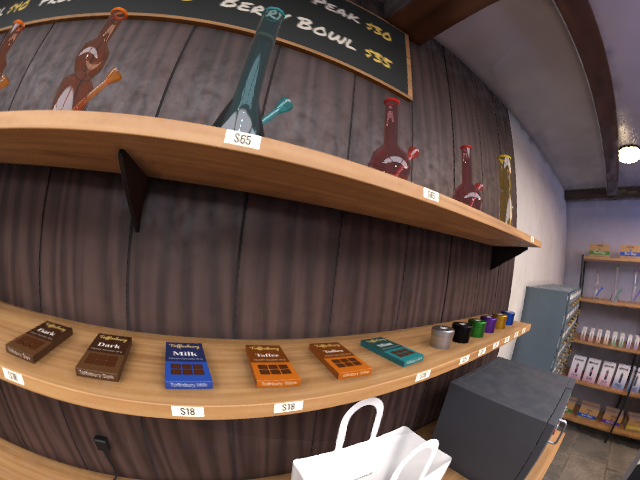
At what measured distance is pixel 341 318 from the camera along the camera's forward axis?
1.908 ft

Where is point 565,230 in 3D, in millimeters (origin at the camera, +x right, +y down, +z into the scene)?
(2716, -105, 1897)

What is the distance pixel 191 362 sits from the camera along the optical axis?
313 mm

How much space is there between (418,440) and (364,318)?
32.8 cm

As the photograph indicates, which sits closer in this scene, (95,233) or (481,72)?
(95,233)

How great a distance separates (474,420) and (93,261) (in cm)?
100.7

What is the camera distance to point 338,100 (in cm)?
56.6

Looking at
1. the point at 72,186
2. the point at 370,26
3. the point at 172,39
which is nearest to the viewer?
the point at 72,186

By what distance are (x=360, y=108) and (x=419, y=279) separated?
1.646 feet

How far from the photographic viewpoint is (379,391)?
1.156 ft

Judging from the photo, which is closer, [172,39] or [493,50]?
[172,39]

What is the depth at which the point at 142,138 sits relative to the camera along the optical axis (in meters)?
0.21

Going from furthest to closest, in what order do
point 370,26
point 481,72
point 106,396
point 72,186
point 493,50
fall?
point 481,72, point 493,50, point 370,26, point 72,186, point 106,396

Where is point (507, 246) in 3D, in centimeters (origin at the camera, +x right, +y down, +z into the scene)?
(76.6, 2.7, 84.9)

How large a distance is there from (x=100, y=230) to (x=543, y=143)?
2348 mm

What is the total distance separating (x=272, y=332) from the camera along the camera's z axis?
50.6cm

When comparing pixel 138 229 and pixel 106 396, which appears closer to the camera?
pixel 106 396

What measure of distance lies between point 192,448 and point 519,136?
205.7cm

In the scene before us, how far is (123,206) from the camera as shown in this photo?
1.218 feet

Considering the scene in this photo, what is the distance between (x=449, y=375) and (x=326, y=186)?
2.953 ft

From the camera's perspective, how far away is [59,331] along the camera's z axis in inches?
9.51

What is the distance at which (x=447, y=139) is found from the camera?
764mm

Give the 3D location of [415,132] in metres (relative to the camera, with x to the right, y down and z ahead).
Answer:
(0.288, -0.324, 0.688)
